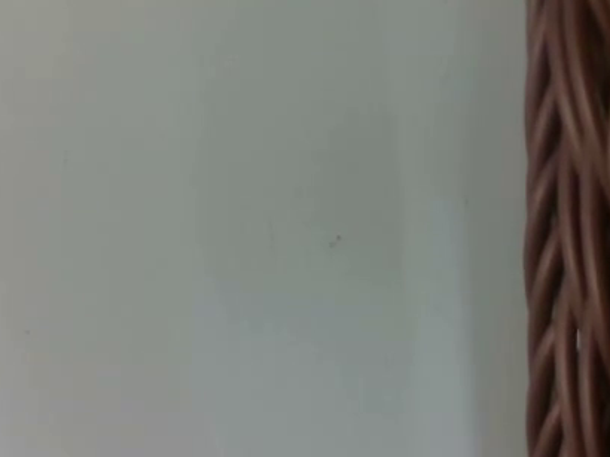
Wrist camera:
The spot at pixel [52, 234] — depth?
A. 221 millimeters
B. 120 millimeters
A.

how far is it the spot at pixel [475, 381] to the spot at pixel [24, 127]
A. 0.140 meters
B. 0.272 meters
A.

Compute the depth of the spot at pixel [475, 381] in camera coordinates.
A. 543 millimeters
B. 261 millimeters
B.

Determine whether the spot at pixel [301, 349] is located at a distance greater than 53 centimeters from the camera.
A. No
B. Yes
A.

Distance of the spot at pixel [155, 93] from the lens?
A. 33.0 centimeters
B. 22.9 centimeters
B.

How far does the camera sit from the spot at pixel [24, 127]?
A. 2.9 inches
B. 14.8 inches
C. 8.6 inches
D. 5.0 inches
C.

